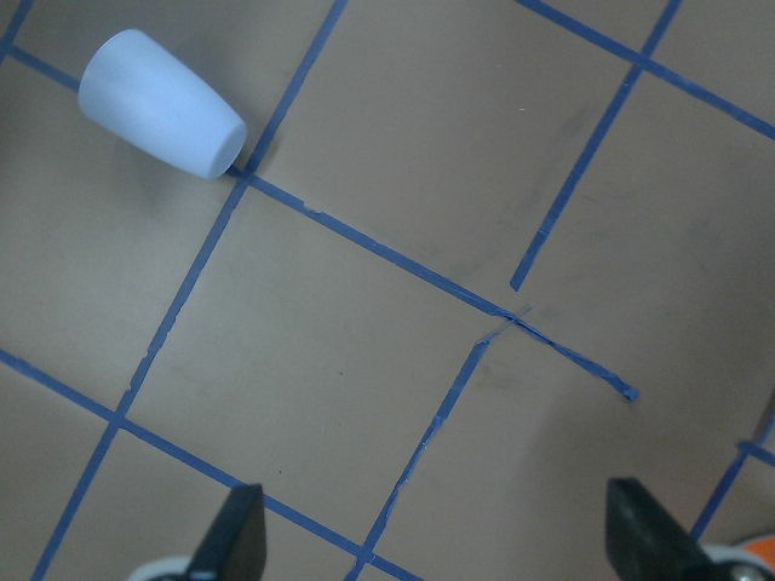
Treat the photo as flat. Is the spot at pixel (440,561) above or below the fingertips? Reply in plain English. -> In the photo, the spot at pixel (440,561) is below the fingertips.
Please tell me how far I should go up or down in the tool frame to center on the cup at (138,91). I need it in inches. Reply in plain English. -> From the hand camera's perspective, the cup at (138,91) is offset from the gripper centerline by 7.0 inches up.
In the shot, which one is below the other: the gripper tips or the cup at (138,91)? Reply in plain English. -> The gripper tips appear below the cup at (138,91) in the shot.
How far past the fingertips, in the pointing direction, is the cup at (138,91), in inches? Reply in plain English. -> Projected onto the approach axis, the distance from the fingertips to the cup at (138,91) comes to 10.4 inches.
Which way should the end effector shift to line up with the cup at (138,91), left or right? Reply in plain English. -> In the photo, the cup at (138,91) is found to the left of the gripper.
